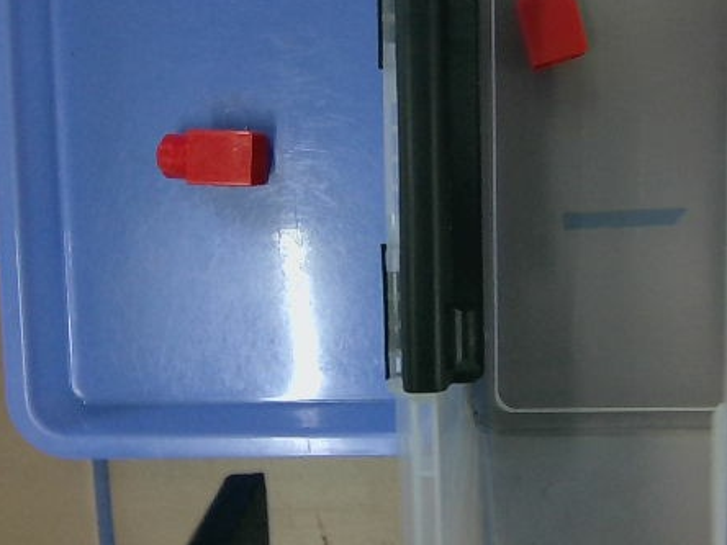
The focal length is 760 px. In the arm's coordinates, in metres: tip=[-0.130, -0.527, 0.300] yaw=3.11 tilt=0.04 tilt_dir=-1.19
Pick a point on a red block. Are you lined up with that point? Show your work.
Red block: pixel (202, 156)
Going straight down, the gripper lands at: (482, 332)
Gap right in the image: about -0.153 m
Gap up in the image: about 0.070 m
Image right, in the arm's axes = (cos(yaw), sin(yaw)) = (cos(3.11), sin(3.11)) = (-1.000, 0.032)
Image up, in the arm's axes = (-sin(yaw), cos(yaw)) = (-0.032, -1.000)
Move = gap right * image right + gap up * image up = -0.153 * (-1.000, 0.032) + 0.070 * (-0.032, -1.000) = (0.151, -0.075) m
Goal = tip + move = (-0.130, -0.527) + (0.151, -0.075) = (0.021, -0.602) m
Distance to move = sqrt(0.151^2 + (-0.075)^2) = 0.169 m
Lined up (within 0.02 m)? 0.169 >= 0.02, so no
